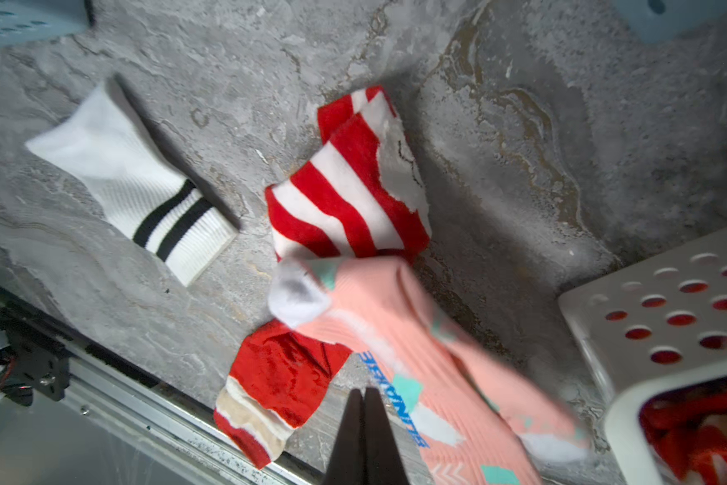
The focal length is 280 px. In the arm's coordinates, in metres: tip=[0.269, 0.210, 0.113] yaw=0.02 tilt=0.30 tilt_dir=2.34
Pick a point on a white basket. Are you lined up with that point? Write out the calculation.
White basket: at (631, 378)
Where the gripper would land: (381, 358)
Offset right in the picture ≈ 0.088 m
Offset up in the picture ≈ 0.007 m (as if seen from straight overhead; perspective puts the point's pixel below the landing spot)
Picture right, in the arm's axes = (cos(yaw), sin(yaw)) = (cos(0.02), sin(0.02)) = (1.000, 0.020)
Picture up, in the arm's axes = (-sin(yaw), cos(yaw)) = (-0.020, 1.000)
Move = offset right × picture right + offset up × picture up = 0.088 × (1.000, 0.020) + 0.007 × (-0.020, 1.000) = (0.088, 0.009) m
Target = tip + move = (0.269, 0.210) + (0.088, 0.009) = (0.357, 0.219) m
Distance to move = √(0.088² + 0.009²) = 0.088 m
Lined up (within 0.02 m)? 0.088 ≥ 0.02, so no
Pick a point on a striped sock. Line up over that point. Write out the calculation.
Striped sock: at (99, 147)
Where the gripper would land: (381, 358)
Offset right in the picture ≈ -0.226 m
Offset up in the picture ≈ 0.087 m
Picture right, in the arm's axes = (cos(yaw), sin(yaw)) = (cos(0.02), sin(0.02)) = (1.000, 0.020)
Picture up, in the arm's axes = (-sin(yaw), cos(yaw)) = (-0.020, 1.000)
Move = offset right × picture right + offset up × picture up = -0.226 × (1.000, 0.020) + 0.087 × (-0.020, 1.000) = (-0.228, 0.082) m
Target = tip + move = (0.269, 0.210) + (-0.228, 0.082) = (0.041, 0.292) m
Distance to move = √((-0.228)² + 0.082²) = 0.242 m
Lined up to begin with (within 0.02 m)? 0.242 ≥ 0.02, so no
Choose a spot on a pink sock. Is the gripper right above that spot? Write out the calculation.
Pink sock: at (472, 411)
Where the gripper would land: (381, 358)
Offset right in the picture ≈ 0.040 m
Offset up in the picture ≈ -0.021 m
Picture right, in the arm's axes = (cos(yaw), sin(yaw)) = (cos(0.02), sin(0.02)) = (1.000, 0.020)
Picture up, in the arm's axes = (-sin(yaw), cos(yaw)) = (-0.020, 1.000)
Move = offset right × picture right + offset up × picture up = 0.040 × (1.000, 0.020) + (-0.021) × (-0.020, 1.000) = (0.040, -0.020) m
Target = tip + move = (0.269, 0.210) + (0.040, -0.020) = (0.309, 0.190) m
Distance to move = √(0.040² + (-0.020)²) = 0.045 m
Lined up (within 0.02 m)? 0.045 ≥ 0.02, so no
